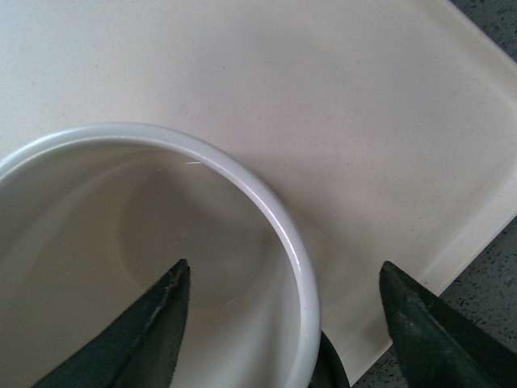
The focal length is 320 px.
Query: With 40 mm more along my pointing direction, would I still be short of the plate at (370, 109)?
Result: yes
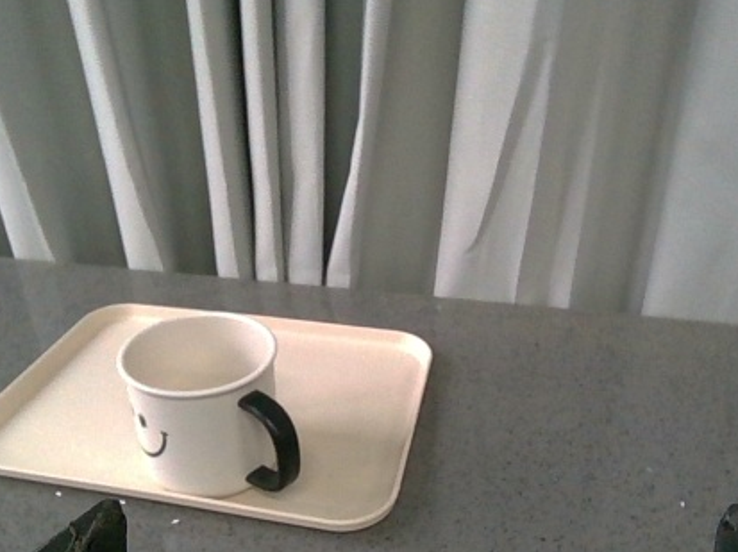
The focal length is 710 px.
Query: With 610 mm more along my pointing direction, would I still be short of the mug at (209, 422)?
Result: no
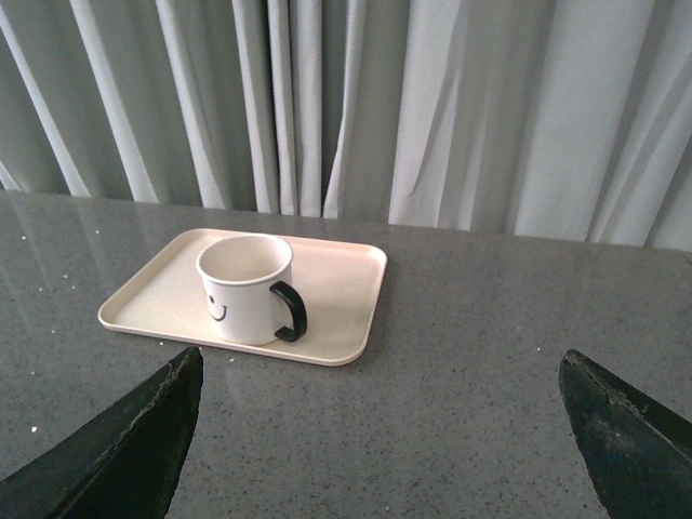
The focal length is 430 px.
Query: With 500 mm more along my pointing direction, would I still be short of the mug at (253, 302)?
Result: no
